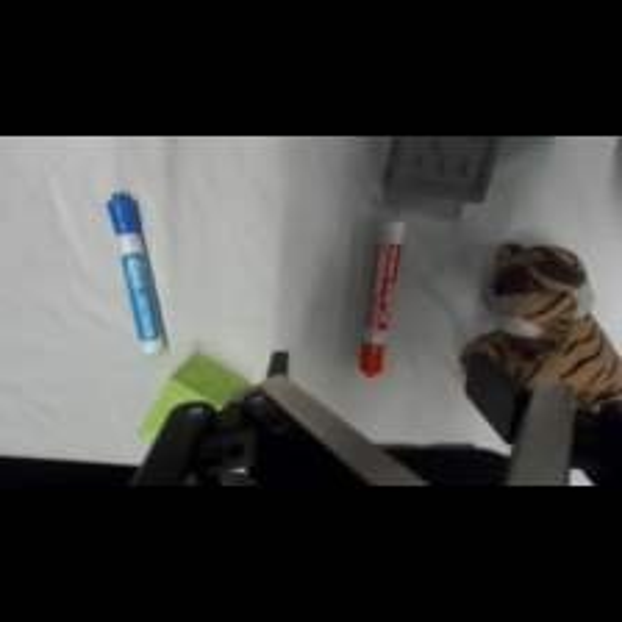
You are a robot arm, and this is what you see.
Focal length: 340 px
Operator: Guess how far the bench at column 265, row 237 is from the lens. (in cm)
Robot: It's about 25.6 cm away.
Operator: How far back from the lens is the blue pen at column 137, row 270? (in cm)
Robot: Close to 25.1 cm.
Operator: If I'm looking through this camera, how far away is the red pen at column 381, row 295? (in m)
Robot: The depth is 0.243 m.
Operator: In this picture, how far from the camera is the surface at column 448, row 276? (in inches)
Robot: I'd estimate 10.2 in.
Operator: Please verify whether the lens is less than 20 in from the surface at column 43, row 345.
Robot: Yes.
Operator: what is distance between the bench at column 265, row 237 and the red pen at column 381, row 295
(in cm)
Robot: Estimated: 9.8 cm.
